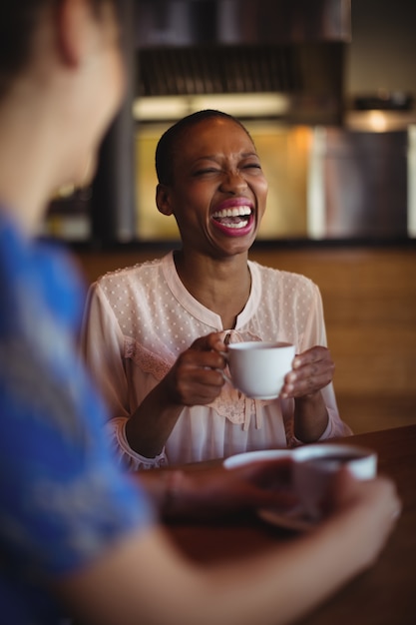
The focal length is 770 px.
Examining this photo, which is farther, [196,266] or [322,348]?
[196,266]

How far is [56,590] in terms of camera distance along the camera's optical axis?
0.59 m

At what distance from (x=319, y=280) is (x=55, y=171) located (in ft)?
7.95

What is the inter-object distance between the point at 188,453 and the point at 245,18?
4.79 metres

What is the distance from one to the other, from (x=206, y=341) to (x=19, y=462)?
830mm

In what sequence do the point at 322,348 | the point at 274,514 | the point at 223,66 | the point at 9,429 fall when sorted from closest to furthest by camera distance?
the point at 9,429, the point at 274,514, the point at 322,348, the point at 223,66

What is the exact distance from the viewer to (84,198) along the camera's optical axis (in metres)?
6.61

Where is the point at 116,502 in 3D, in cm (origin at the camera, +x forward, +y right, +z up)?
(60, -7, -15)

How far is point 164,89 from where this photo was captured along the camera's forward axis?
6.36m

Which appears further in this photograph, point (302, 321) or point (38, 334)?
point (302, 321)

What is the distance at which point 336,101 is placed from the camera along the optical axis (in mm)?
6277

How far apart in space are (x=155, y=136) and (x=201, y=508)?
5.97 metres

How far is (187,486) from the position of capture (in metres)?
1.03

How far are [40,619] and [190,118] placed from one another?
51.0 inches

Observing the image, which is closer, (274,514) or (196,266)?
(274,514)

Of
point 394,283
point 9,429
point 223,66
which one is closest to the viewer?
point 9,429

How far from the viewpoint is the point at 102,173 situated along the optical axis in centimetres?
469

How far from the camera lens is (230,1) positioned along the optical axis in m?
5.77

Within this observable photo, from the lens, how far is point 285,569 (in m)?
0.68

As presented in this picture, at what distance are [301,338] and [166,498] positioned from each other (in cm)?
87

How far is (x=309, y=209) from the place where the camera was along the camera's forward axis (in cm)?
661

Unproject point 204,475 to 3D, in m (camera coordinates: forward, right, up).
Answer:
(1.08, -0.01, -0.23)

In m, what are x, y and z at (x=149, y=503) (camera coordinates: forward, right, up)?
(1.01, -0.08, -0.25)
